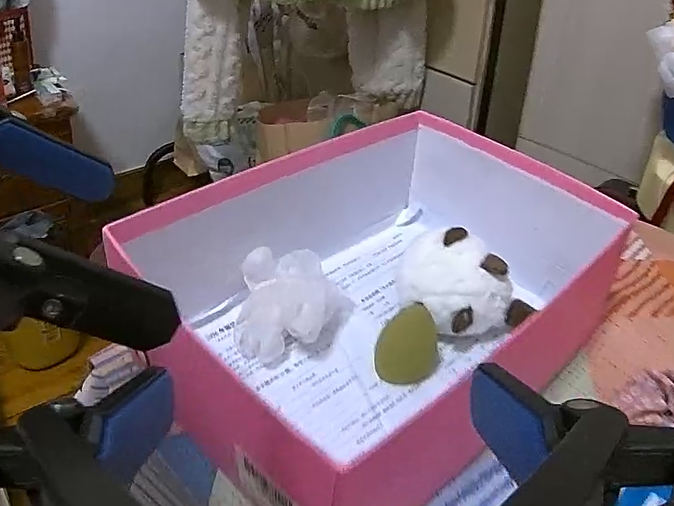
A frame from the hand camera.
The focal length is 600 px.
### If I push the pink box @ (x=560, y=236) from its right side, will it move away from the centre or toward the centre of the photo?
Toward the centre

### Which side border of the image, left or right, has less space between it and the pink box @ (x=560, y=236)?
Right

